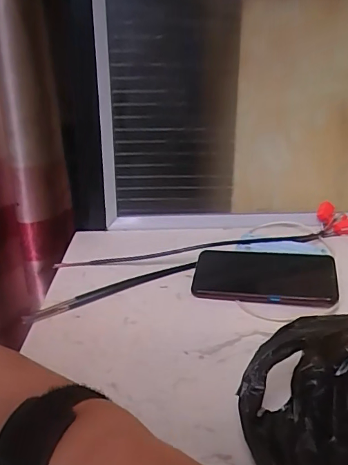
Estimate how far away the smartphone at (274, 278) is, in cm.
51.4
